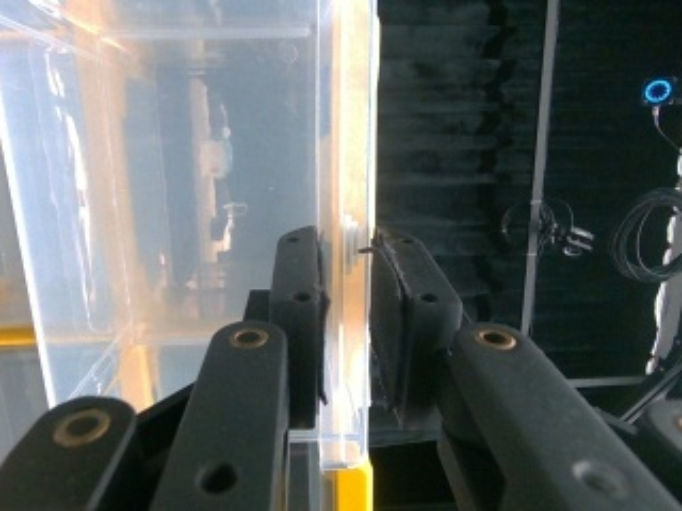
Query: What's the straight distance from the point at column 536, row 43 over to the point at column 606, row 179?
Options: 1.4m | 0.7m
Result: 0.7m
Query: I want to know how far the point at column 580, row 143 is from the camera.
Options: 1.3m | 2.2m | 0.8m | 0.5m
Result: 2.2m
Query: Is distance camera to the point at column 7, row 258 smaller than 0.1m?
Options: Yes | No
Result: No
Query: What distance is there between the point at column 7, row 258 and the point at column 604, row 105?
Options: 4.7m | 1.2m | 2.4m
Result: 2.4m
